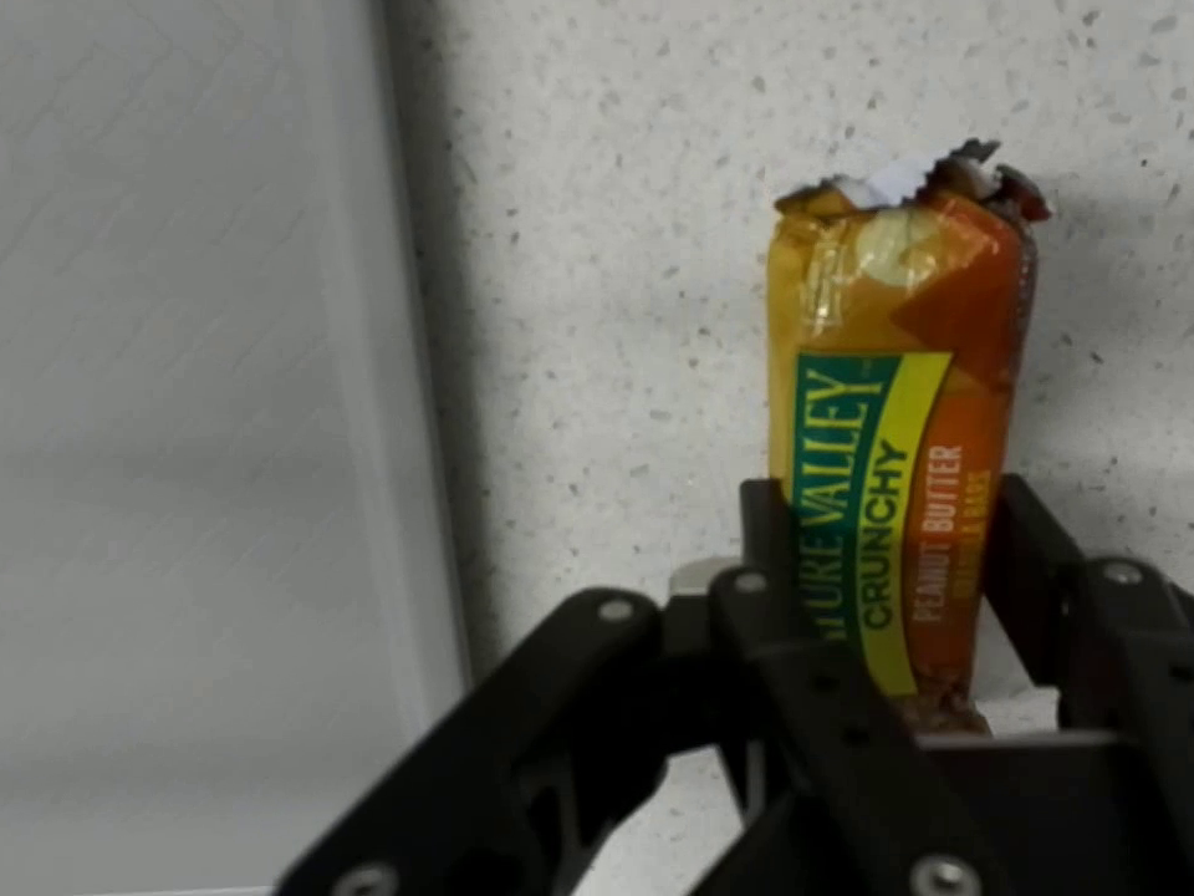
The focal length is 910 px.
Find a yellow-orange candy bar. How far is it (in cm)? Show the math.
Position in the image: (891, 424)
Edge pixels: (769, 412), (1006, 442)
Span in the image = √((1006 - 769)² + (442 - 412)²) = 239 px
Actual span ≈ 3.8 cm
Depth = focal length · actual span / span in the image = 910 · 3.8 / 239 = 14.5 cm
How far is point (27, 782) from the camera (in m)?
0.219
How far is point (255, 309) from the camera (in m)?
0.174
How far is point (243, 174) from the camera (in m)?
0.163
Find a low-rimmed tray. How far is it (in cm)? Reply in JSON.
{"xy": [139, 449], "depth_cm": 18.5}
